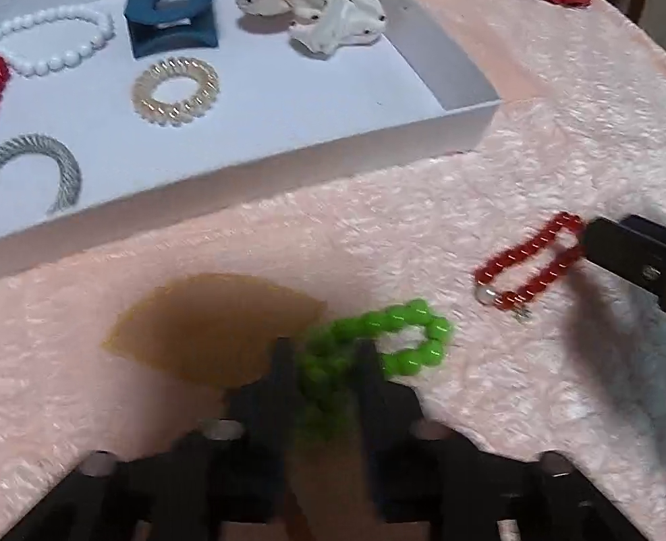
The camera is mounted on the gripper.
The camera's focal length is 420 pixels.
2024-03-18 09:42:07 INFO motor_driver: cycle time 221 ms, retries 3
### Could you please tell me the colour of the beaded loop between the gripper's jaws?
The beaded loop between the jaws is bright green.

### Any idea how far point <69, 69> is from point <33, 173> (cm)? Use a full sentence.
The actual distance between point <69, 69> and point <33, 173> is close to 7.3 cm.

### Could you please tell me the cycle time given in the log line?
The log line gives a cycle time of 221 ms.

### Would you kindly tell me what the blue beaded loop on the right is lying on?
That loop is red, not blue; it's on a pinkish cloth.

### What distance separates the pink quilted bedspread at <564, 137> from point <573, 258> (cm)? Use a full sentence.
As the crow flies, the pink quilted bedspread at <564, 137> to point <573, 258> is 8.9 cm.

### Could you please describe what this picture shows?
A dark gripper is at a green beaded loop on a textured pinkish cloth, with a red beaded loop to the right and a white box holding several small accessories behind.

